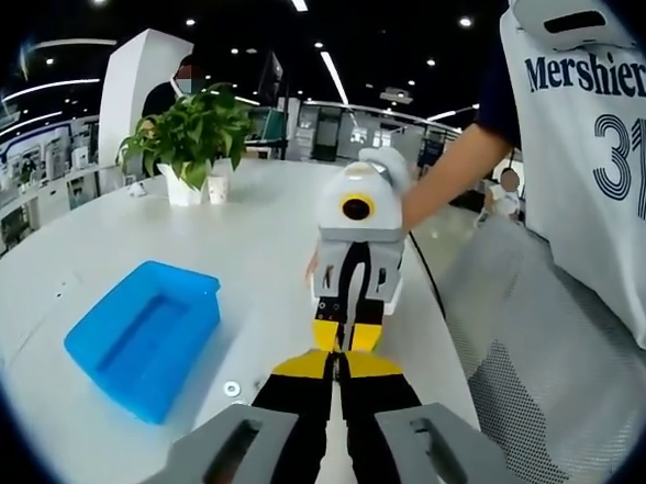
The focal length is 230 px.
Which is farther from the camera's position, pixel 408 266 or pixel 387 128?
pixel 387 128

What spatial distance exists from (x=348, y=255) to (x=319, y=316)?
0.067m

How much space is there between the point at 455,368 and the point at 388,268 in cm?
14.6

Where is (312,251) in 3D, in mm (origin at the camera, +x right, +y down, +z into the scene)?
(-19, 18, 420)

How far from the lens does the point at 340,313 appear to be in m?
0.178

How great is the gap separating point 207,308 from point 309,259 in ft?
0.691

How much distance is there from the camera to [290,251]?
411 mm

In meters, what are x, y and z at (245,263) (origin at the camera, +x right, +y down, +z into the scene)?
(-0.125, 0.035, 0.358)

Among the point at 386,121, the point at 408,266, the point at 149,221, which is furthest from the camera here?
the point at 386,121

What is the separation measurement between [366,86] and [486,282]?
551.2 cm

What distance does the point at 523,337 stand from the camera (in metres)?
0.168

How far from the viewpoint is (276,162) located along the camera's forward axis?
1519 mm

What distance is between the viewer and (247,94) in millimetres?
4484

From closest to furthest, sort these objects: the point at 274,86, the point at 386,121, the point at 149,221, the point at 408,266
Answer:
the point at 408,266 → the point at 149,221 → the point at 274,86 → the point at 386,121

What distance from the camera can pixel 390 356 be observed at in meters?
0.221

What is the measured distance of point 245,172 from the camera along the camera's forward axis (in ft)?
3.568

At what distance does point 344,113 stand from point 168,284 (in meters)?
5.702

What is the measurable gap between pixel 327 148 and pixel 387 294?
18.340ft

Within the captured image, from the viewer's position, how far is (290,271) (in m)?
0.352

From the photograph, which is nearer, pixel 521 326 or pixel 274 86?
pixel 521 326

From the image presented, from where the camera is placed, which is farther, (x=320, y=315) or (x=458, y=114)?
(x=458, y=114)

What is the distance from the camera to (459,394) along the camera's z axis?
16.6 cm

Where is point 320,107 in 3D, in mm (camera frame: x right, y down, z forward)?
(-100, -3247, 4903)
